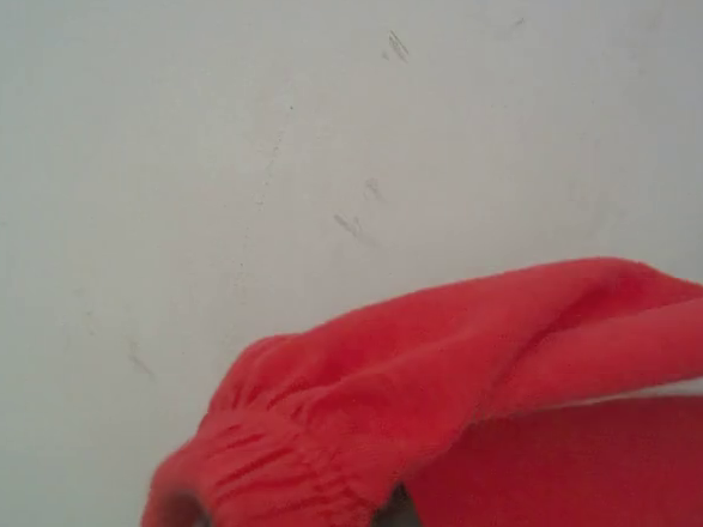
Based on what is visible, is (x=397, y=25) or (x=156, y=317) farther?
(x=156, y=317)

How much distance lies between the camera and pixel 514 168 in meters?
0.339

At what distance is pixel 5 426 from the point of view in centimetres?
33.2

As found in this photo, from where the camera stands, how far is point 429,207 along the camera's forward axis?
33.7 centimetres

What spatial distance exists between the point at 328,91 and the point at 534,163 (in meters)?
0.125

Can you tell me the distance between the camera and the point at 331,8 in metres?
0.282

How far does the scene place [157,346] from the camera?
0.333 metres

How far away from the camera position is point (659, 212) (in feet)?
1.237

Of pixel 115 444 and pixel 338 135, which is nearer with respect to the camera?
pixel 338 135

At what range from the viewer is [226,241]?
1.039 feet

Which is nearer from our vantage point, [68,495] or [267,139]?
[267,139]

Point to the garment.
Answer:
(642,495)

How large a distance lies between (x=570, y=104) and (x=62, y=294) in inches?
11.46

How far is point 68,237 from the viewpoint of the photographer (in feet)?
0.970

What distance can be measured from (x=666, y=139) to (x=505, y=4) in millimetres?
133

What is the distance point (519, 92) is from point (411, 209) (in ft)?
0.269

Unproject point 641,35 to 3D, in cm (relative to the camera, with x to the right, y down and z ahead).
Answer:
(15.2, -12.0, 32.4)

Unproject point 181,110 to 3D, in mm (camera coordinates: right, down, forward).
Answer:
(-81, -72, 284)
